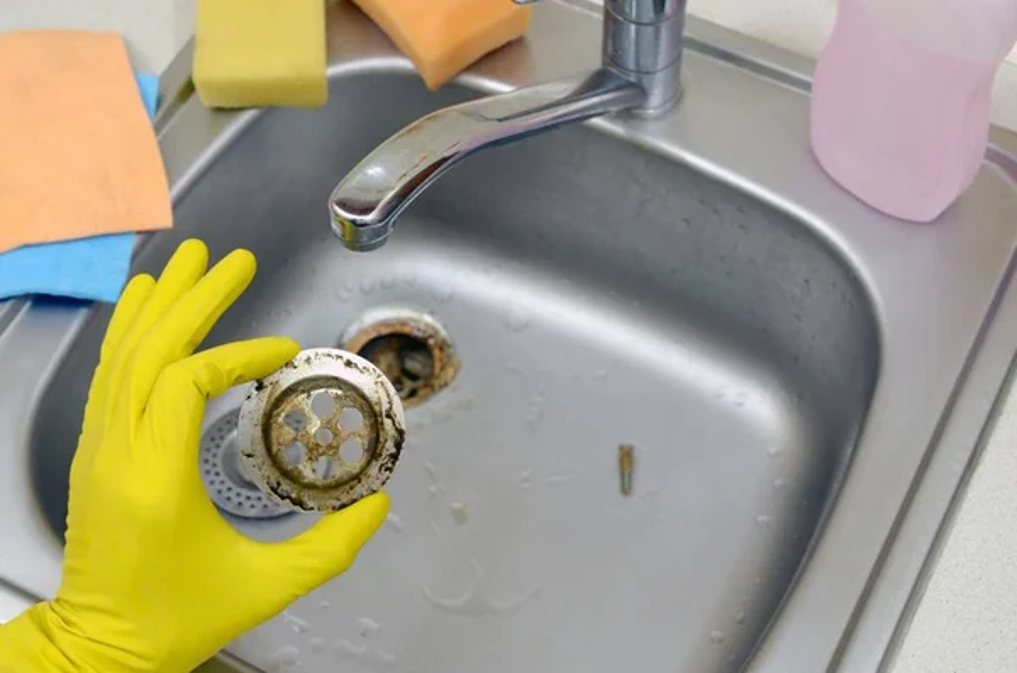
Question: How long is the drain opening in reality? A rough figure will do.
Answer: Approx. 0.06 metres

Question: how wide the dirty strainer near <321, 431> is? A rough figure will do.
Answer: Approx. 0.07 metres

